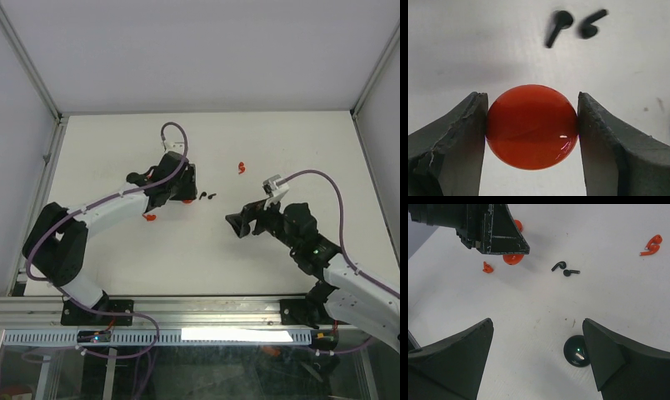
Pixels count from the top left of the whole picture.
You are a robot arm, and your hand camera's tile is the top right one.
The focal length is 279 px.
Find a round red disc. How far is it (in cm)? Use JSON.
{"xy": [532, 129], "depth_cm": 14.0}
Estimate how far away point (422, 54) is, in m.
0.208
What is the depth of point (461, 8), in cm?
21.0
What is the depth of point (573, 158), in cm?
24.6
